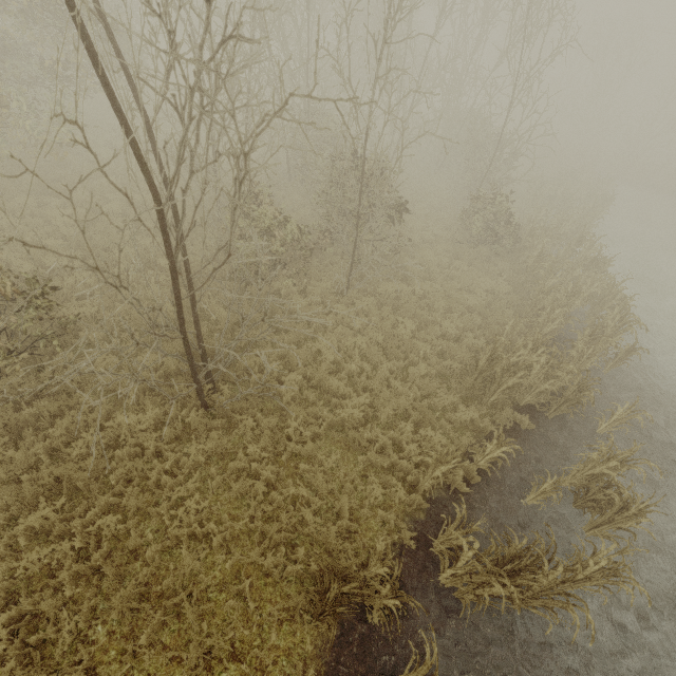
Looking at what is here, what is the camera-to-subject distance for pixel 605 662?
5578mm

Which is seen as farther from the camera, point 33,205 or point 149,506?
point 33,205

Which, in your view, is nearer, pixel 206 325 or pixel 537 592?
pixel 537 592

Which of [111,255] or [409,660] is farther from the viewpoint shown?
[111,255]

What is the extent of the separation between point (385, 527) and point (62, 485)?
5819 mm

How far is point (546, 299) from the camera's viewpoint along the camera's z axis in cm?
1086

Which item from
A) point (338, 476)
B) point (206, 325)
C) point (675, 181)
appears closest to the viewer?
point (338, 476)

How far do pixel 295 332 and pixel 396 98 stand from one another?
1414cm

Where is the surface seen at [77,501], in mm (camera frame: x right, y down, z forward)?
(-4502, 2821, 5844)

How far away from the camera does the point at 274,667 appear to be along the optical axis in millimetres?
4805

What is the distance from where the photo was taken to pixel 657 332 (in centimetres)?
1341

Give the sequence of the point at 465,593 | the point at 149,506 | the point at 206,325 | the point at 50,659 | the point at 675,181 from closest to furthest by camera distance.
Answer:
the point at 50,659 < the point at 465,593 < the point at 149,506 < the point at 206,325 < the point at 675,181

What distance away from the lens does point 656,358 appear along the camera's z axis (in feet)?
39.5

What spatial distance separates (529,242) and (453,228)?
3.52 meters

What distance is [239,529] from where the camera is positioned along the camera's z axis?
19.5 ft

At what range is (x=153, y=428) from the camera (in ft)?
22.0

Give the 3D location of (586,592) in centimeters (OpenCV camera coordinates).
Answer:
(462, 472, 628)

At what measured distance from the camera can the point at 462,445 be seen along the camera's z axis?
7.69 m

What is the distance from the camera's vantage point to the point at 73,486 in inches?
233

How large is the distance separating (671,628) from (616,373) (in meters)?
7.06

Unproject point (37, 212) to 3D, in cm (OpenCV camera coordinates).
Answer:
(-1009, -420, 1135)

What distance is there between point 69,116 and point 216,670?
52.4 ft
